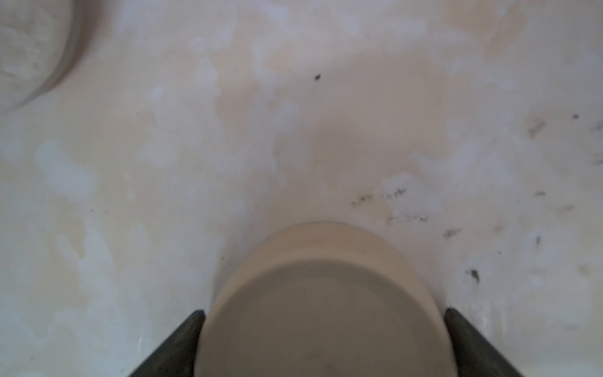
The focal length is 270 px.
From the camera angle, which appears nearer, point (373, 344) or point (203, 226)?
point (373, 344)

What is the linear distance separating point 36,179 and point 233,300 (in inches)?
3.54

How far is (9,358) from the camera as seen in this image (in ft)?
0.38

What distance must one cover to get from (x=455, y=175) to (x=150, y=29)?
116 millimetres

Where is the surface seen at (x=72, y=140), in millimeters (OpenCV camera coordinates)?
(-82, -16, 102)

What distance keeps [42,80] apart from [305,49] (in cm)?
8.7

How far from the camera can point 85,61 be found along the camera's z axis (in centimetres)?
9.8

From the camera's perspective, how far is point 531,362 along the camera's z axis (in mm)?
94

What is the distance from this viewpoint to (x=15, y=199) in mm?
108

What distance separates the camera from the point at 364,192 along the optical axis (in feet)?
0.30

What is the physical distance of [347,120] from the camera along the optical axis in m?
0.09

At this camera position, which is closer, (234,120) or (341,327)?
(341,327)

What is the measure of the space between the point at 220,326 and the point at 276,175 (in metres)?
0.05

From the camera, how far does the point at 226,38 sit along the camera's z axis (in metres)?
0.09

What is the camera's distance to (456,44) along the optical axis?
83 millimetres

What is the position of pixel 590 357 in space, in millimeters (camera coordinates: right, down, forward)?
(107, 58, 91)

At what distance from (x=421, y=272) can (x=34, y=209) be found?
14.5cm

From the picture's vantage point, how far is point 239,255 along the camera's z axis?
10.1cm

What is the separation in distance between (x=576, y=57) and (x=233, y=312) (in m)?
0.13

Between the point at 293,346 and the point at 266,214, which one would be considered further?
the point at 266,214

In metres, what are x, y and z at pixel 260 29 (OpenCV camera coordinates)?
(-0.014, -0.051, 0.090)
